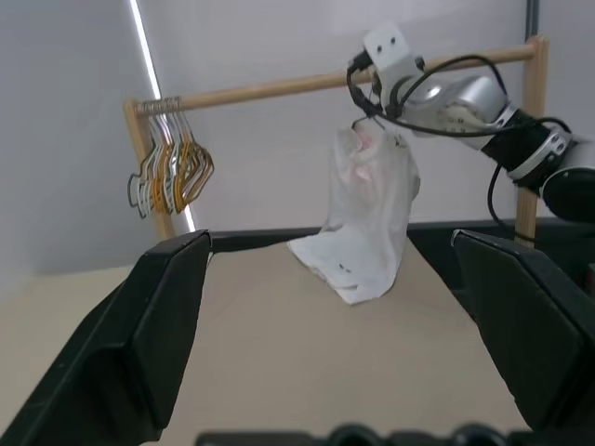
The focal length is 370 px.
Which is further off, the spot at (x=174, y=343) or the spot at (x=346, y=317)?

The spot at (x=346, y=317).

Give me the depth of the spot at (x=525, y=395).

74 mm.

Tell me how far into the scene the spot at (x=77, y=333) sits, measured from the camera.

63 mm.

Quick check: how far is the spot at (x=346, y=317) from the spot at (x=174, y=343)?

443 mm.

